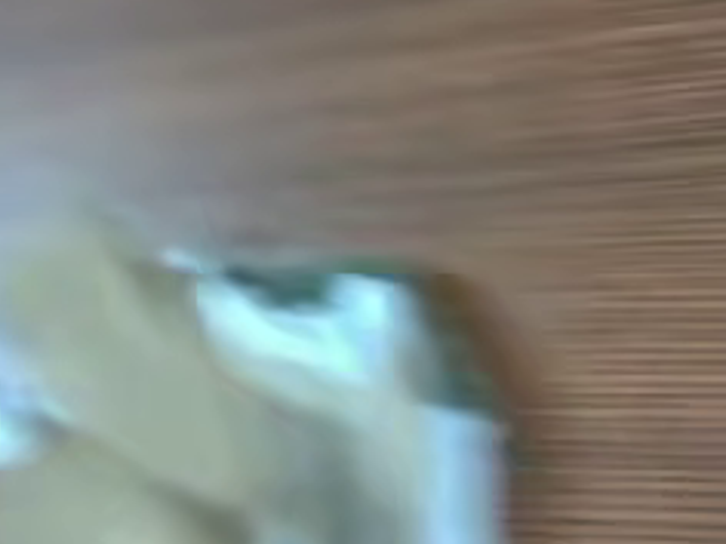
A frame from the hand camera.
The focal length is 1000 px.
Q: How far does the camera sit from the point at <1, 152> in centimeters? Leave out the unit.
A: 24.9
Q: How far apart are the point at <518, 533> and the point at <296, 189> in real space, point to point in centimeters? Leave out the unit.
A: 8.6
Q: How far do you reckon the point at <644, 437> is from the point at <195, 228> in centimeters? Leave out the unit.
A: 10.6
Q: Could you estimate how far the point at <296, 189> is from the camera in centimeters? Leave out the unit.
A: 22.3
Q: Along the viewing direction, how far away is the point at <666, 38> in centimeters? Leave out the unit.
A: 20.6
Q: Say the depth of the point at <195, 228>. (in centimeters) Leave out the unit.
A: 22.8
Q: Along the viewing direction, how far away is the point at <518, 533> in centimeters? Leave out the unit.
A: 19.5
